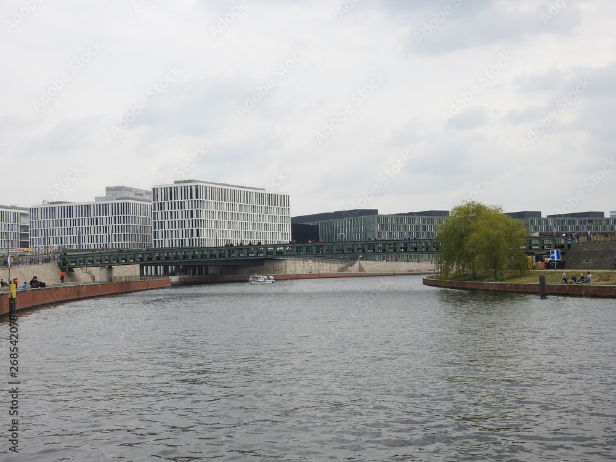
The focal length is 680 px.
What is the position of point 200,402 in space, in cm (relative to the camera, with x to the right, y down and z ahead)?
(-403, 643, 2539)

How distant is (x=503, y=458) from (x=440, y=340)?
22510mm

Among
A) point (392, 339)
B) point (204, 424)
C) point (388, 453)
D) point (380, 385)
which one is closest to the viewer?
point (388, 453)

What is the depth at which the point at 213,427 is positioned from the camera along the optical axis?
21.9 metres

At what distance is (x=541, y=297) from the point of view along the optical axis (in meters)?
72.5

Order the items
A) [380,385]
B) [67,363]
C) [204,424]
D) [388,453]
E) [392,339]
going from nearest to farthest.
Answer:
[388,453], [204,424], [380,385], [67,363], [392,339]

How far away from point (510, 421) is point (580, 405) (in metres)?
3.18

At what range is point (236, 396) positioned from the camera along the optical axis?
85.9 ft

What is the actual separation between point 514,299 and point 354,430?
180 feet

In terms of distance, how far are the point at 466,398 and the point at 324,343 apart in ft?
55.9

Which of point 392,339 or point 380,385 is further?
point 392,339

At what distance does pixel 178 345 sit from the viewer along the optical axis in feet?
136

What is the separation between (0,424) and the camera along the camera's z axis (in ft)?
74.1

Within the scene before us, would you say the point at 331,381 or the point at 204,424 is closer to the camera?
the point at 204,424

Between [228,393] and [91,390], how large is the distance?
581cm

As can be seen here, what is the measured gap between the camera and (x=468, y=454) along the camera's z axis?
18.7 m

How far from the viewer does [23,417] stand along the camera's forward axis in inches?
924

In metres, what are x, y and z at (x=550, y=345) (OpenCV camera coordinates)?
(13.29, 6.27, 37.16)

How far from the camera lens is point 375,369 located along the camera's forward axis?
103ft

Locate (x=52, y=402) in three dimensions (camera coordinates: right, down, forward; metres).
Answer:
(-9.66, 6.49, 25.62)

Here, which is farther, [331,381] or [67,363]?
[67,363]

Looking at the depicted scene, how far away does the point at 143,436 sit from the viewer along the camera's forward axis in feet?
68.9

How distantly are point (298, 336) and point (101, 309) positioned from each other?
39.0m
